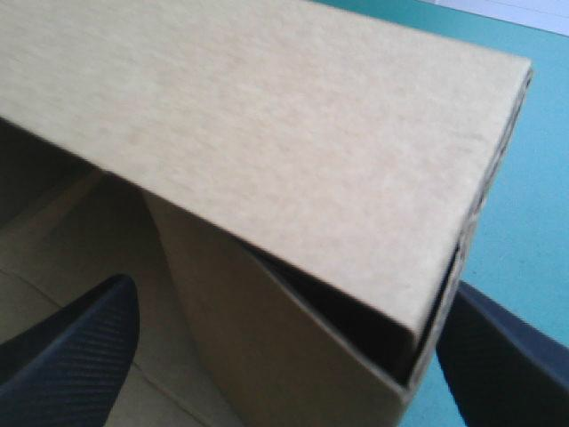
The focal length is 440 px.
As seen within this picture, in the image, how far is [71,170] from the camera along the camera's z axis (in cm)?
36.1

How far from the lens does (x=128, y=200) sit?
0.337 metres

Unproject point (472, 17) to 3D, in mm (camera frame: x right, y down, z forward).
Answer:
(200, -185, 467)

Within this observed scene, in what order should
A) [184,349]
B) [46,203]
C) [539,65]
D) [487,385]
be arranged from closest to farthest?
[487,385] → [184,349] → [46,203] → [539,65]

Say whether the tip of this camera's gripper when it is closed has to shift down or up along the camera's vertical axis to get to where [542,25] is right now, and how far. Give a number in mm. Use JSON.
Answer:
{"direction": "up", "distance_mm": 204}

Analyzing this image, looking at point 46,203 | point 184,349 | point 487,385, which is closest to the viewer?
point 487,385

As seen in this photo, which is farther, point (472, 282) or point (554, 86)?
point (554, 86)

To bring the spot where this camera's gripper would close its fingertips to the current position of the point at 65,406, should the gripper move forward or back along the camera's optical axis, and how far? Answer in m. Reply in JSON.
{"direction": "back", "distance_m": 0.037}

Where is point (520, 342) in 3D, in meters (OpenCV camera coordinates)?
(0.047, 0.029, 0.087)

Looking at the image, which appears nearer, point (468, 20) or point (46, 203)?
point (46, 203)

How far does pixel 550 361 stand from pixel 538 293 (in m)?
0.227

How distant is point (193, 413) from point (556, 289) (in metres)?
0.229

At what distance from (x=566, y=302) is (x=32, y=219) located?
36.8 centimetres

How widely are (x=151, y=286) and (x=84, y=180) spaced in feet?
0.394

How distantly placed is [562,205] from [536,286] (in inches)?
2.91

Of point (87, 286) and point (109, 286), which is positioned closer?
point (109, 286)

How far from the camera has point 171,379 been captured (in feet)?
0.824

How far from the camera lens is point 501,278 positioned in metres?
0.282

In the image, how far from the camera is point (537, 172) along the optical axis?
0.335 meters

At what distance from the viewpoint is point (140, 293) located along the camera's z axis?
0.286 meters

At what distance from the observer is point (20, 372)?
0.073 meters

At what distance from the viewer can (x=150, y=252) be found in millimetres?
305

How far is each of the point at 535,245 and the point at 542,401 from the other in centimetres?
25.3

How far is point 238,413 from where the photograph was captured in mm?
235

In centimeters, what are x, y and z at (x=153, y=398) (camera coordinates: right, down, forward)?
(-7.2, 11.4, 24.5)

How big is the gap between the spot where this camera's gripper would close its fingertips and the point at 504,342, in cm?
5.5

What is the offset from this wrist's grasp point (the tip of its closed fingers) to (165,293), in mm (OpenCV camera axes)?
(-77, 33, 162)
